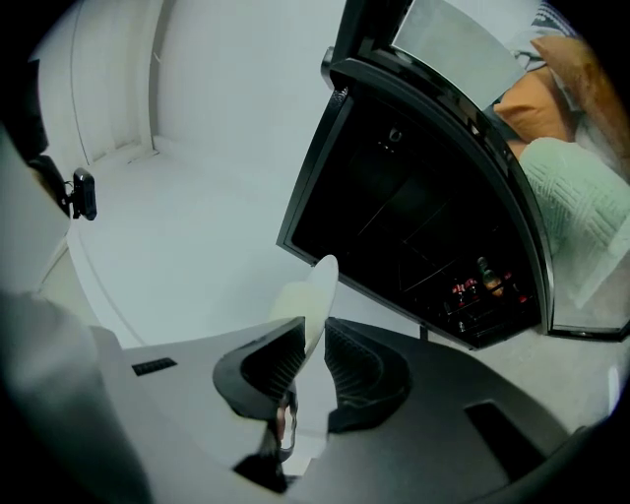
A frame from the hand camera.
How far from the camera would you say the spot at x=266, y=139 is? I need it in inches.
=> 24.1 inches
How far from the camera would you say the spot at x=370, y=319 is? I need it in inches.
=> 25.3 inches
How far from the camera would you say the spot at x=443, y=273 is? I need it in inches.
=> 18.4 inches
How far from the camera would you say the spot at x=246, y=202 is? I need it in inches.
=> 31.3 inches
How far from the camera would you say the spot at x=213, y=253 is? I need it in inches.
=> 22.3 inches
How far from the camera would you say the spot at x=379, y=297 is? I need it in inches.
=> 13.6 inches
